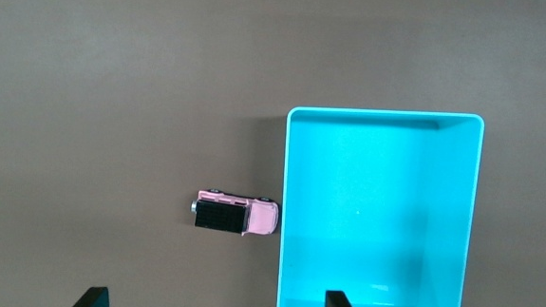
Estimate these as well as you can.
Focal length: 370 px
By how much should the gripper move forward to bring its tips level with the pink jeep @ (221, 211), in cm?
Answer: 36.6 cm
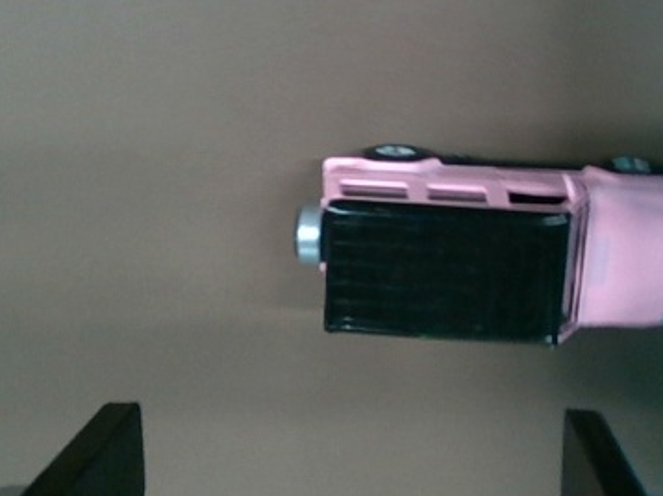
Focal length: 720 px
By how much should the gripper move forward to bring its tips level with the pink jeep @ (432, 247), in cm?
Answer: 4.0 cm
